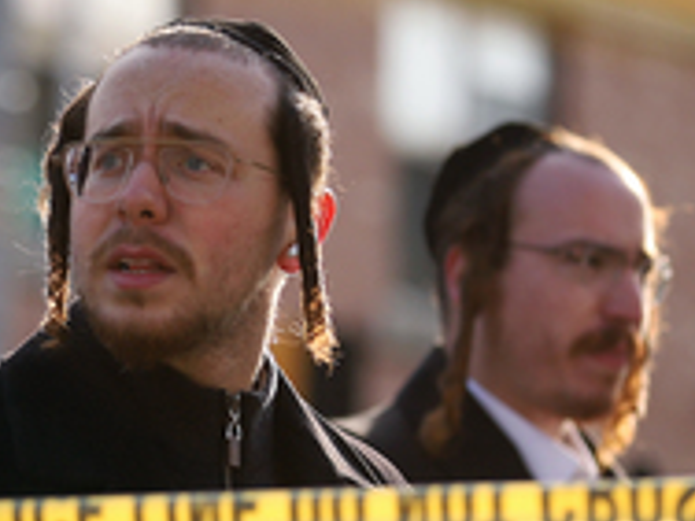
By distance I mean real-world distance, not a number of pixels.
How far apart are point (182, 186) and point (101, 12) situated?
46.3ft

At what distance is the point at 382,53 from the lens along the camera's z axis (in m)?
18.8

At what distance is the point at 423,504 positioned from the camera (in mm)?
3057

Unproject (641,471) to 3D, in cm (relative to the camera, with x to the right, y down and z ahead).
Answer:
(58, 42, 574)

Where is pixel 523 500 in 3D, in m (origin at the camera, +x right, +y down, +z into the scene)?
(0.19, 0.26, 3.12)

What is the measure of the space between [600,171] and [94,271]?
4.67 ft

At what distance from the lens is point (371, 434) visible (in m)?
4.13

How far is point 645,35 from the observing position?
21016mm

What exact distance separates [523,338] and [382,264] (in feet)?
47.1

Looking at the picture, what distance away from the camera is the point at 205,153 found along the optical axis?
3038 millimetres

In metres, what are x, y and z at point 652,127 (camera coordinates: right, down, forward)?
(2.20, -0.96, 21.01)

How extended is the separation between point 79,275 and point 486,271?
1298mm

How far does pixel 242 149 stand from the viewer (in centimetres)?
307

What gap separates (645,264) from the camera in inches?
167

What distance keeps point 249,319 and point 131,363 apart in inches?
6.2

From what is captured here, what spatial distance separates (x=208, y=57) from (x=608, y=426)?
165 centimetres

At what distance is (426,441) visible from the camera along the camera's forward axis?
4096 mm

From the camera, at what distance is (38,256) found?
3.89m
